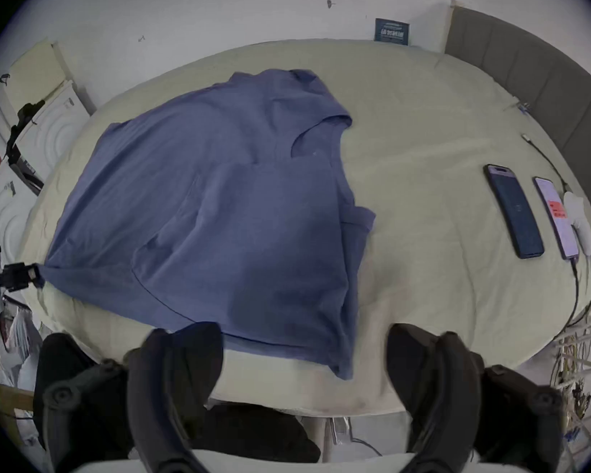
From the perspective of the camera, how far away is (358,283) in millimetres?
167

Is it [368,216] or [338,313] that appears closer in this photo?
[338,313]

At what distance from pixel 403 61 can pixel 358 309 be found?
0.663 meters

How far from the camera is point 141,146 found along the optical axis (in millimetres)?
308

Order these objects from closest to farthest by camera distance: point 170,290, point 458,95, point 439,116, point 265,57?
1. point 170,290
2. point 439,116
3. point 458,95
4. point 265,57

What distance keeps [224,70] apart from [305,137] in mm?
474

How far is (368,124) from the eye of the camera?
9.95 inches

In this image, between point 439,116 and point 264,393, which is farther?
point 439,116

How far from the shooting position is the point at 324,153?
0.234 meters

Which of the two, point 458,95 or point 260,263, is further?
point 458,95

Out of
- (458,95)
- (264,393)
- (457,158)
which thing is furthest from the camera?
(458,95)

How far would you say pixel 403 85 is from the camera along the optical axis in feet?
1.008

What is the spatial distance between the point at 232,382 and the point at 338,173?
0.238 m

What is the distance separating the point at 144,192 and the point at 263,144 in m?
0.192

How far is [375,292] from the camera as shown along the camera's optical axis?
16.2cm

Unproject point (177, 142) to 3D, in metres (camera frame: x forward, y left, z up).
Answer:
(0.287, 0.202, 0.156)

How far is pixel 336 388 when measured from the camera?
138 millimetres

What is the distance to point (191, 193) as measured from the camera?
22.9 cm

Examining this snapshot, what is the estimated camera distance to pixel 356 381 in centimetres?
13.7

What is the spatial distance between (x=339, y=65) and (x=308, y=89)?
0.179 metres

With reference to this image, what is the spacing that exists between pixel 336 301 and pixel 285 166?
0.514ft

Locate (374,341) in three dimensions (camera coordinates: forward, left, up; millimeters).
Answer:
(146, -64, -87)

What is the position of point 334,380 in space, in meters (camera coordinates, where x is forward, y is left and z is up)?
(0.141, -0.030, -0.119)
